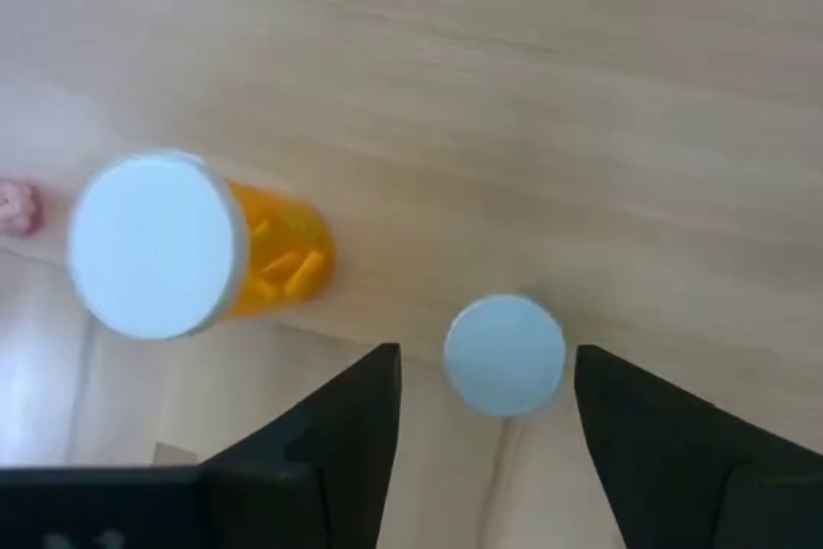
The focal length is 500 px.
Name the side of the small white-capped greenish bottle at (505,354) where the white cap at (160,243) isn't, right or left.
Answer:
right
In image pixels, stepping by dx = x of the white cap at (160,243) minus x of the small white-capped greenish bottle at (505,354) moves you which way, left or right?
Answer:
left
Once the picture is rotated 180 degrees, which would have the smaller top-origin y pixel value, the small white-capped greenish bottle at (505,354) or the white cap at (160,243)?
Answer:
the small white-capped greenish bottle
